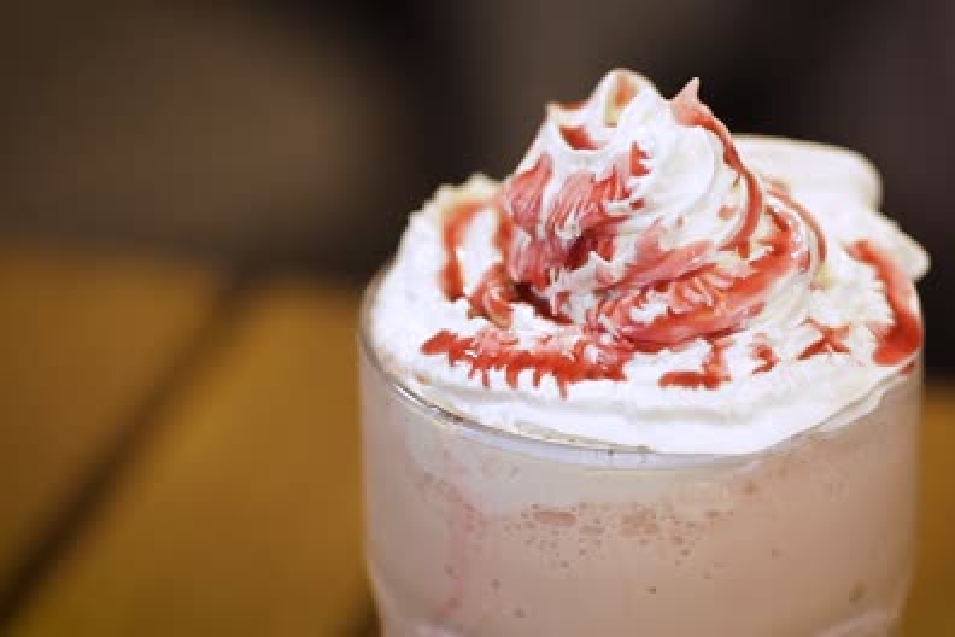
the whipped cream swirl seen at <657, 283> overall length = 8.2 cm
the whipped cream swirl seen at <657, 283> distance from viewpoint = 41.7 cm
